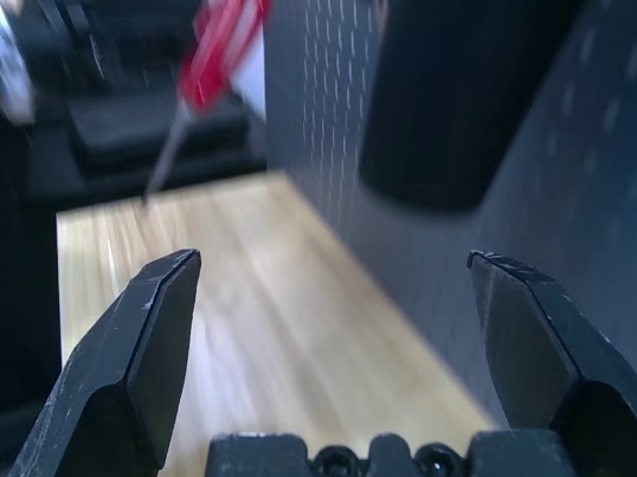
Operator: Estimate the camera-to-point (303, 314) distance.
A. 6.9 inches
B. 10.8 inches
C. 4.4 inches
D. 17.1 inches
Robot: D
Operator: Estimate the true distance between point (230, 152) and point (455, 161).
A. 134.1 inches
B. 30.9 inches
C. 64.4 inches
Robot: B
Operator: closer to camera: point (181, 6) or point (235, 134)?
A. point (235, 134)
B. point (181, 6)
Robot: A
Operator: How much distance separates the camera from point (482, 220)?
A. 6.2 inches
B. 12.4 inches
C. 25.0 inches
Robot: B
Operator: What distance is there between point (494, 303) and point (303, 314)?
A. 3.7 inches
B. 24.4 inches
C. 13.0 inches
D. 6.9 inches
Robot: C
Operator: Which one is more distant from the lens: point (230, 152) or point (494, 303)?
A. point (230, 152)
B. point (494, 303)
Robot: A
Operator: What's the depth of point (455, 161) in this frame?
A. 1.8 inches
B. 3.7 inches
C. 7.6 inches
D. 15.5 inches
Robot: C
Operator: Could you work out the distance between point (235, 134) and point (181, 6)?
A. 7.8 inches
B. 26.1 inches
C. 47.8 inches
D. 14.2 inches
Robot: B
